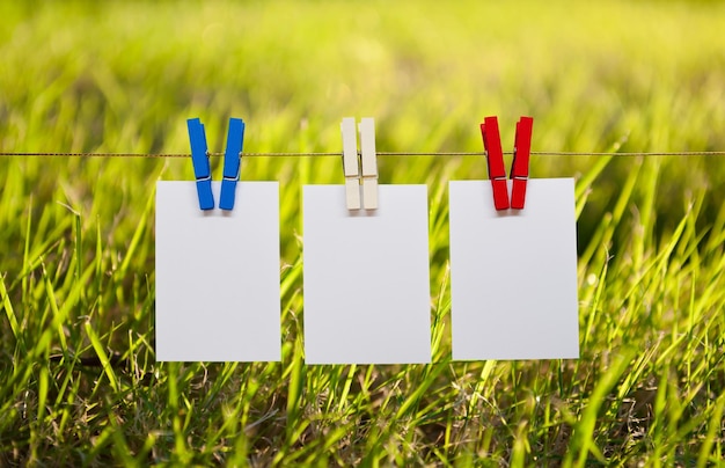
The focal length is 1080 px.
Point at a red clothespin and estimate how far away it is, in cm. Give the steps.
Location: (517, 163)
Endpoints: (495, 117), (510, 206)
Size in pixels = √((510 - 495)² + (206 - 117)²) = 90 px
Physical size ≈ 3.9 cm
Distance from the camera = focal length × physical size / size in pixels = 1080 × 3.9 / 90 = 46.8 cm
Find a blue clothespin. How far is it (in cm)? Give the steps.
Location: (232, 162)
Endpoints: (226, 209), (237, 118)
Size in pixels = √((237 - 226)² + (209 - 118)²) = 92 px
Physical size ≈ 3.9 cm
Distance from the camera = focal length × physical size / size in pixels = 1080 × 3.9 / 92 = 45.8 cm
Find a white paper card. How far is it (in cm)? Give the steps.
Location: (217, 275)
Endpoints: (217, 184), (219, 360)
Size in pixels = √((219 - 217)² + (360 - 184)²) = 176 px
Physical size ≈ 7.6 cm
Distance from the camera = focal length × physical size / size in pixels = 1080 × 7.6 / 176 = 46.6 cm
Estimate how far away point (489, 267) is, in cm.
47.3
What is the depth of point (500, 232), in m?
0.473
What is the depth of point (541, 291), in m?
0.475
